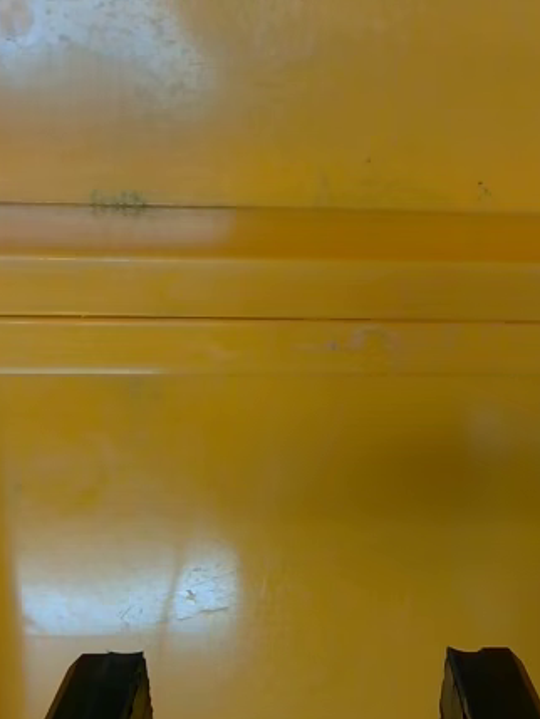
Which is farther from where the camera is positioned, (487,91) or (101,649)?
(101,649)

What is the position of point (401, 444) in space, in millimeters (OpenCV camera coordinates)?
(50, 32, 246)

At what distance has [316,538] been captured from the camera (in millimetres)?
259

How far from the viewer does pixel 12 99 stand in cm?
20.7

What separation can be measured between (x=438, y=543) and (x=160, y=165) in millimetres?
177

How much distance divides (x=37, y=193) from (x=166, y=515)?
0.411ft

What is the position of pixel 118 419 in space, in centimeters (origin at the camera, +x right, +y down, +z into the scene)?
(-5.5, 2.2, 24.2)

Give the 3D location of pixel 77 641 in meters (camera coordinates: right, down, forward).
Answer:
(-0.079, 0.117, 0.275)

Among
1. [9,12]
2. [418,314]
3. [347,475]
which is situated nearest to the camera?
[418,314]

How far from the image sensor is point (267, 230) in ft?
0.638

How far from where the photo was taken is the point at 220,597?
26.8 centimetres

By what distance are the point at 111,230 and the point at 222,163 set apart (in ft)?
0.147

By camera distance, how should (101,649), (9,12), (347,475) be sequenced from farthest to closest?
(101,649)
(347,475)
(9,12)

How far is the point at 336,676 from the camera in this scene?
28.2 cm

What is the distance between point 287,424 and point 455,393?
2.47 inches

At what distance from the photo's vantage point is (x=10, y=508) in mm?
254

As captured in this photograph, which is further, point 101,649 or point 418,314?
point 101,649

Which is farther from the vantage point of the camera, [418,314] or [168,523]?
[168,523]

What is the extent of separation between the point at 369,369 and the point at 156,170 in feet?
0.328

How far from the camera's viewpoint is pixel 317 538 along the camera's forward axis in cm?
25.9

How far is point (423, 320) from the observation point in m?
0.163

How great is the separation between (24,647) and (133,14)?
0.244m

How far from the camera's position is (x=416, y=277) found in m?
0.159
